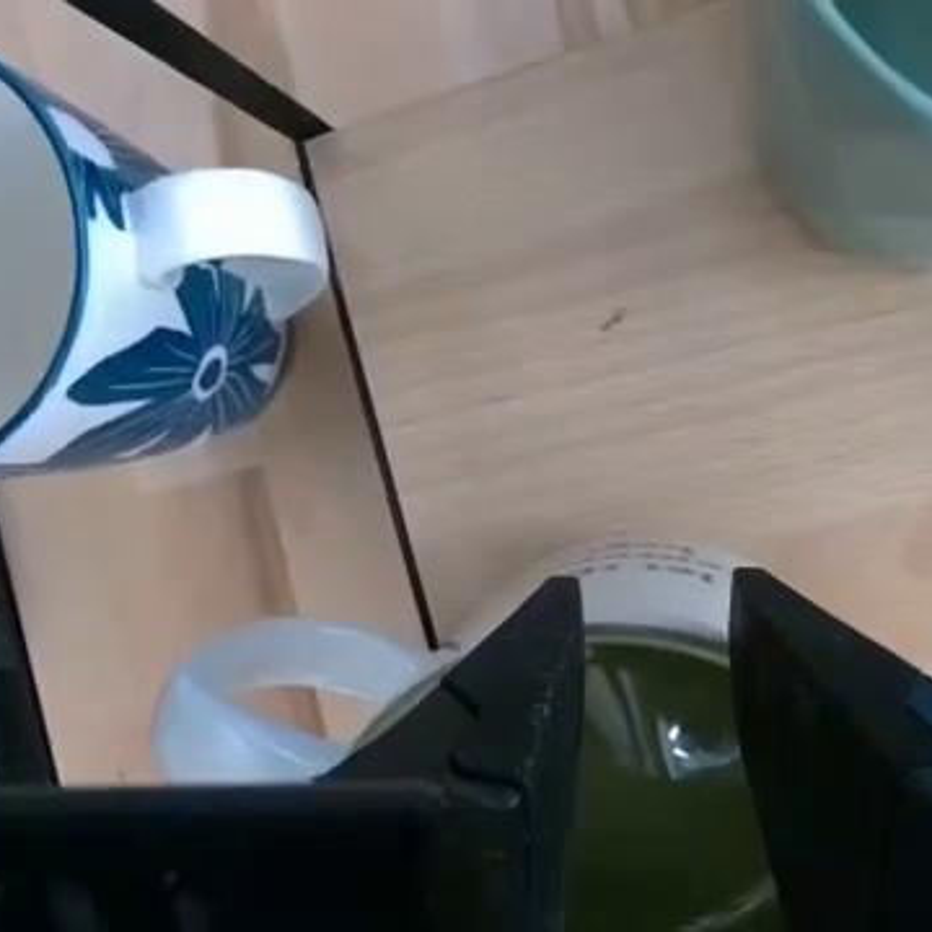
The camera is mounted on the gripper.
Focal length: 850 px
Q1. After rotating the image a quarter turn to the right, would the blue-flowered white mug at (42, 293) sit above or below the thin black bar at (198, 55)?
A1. Above

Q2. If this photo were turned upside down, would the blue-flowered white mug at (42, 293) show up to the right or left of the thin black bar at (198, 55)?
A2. Right

